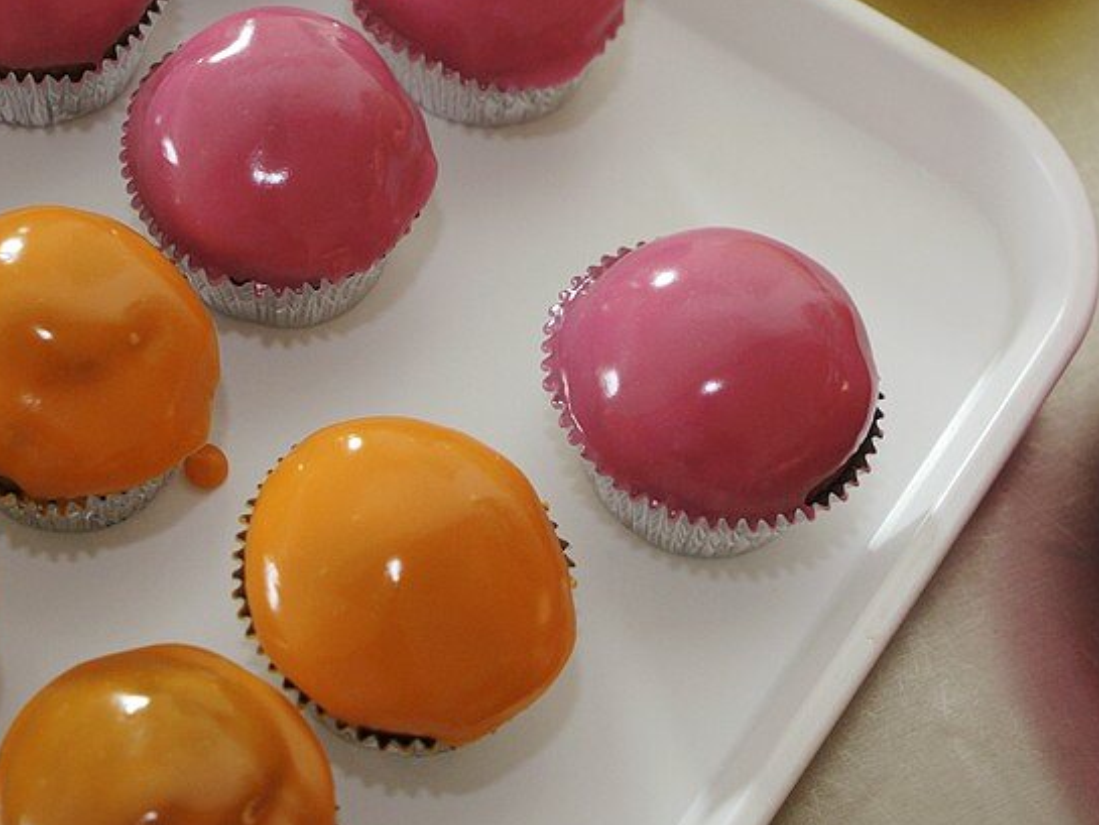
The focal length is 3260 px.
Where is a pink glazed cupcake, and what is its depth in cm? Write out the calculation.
Position in the image: (712, 386)
Edges: (565, 289), (853, 485)
Span in pixels = √((853 - 565)² + (485 - 289)²) = 348 px
Real span ≈ 7.1 cm
Depth = focal length · real span / span in pixels = 3260 · 7.1 / 348 = 66.5 cm
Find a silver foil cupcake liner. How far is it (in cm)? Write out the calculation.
Position in the image: (664, 515)
Edges: (539, 364), (787, 529)
Span in pixels = √((787 - 539)² + (529 - 364)²) = 298 px
Real span ≈ 6.1 cm
Depth = focal length · real span / span in pixels = 3260 · 6.1 / 298 = 66.7 cm
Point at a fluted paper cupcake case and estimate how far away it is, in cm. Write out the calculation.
Position in the image: (293, 688)
Edges: (230, 573), (456, 747)
Span in pixels = √((456 - 230)² + (747 - 573)²) = 285 px
Real span ≈ 5.5 cm
Depth = focal length · real span / span in pixels = 3260 · 5.5 / 285 = 62.9 cm
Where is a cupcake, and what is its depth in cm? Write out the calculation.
Position in the image: (406, 581)
Edges: (281, 462), (531, 702)
Span in pixels = √((531 - 281)² + (702 - 462)²) = 347 px
Real span ≈ 6.7 cm
Depth = focal length · real span / span in pixels = 3260 · 6.7 / 347 = 62.9 cm
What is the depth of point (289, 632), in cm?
62.6
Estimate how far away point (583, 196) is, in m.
0.736
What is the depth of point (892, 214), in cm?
74.6
